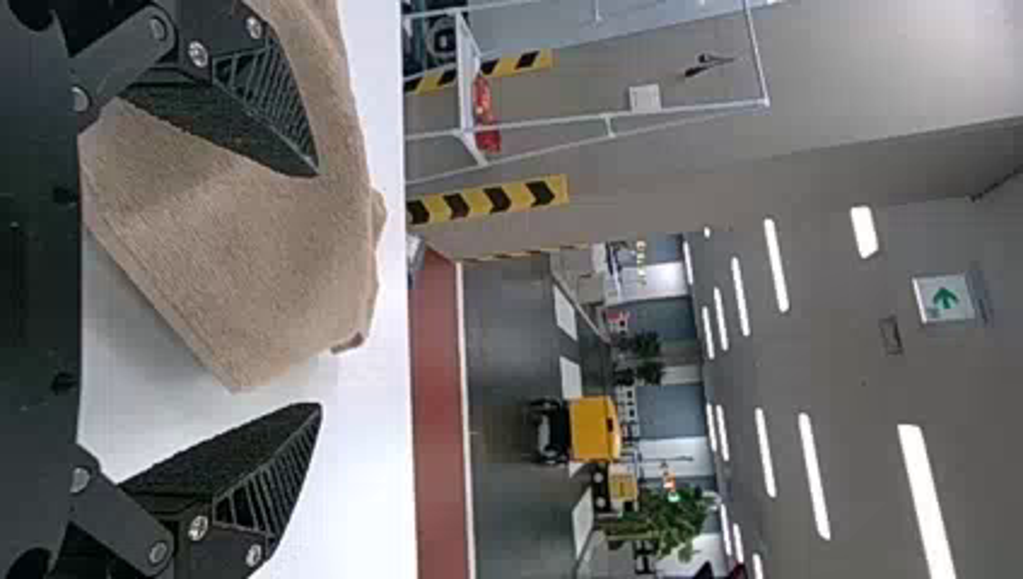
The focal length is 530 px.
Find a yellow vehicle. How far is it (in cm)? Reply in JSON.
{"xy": [577, 423], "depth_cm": 464.6}
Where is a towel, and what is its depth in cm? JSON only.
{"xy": [240, 242], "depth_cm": 23.7}
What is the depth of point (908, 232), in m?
3.195
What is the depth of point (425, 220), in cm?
237.0
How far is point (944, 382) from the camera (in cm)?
299.3
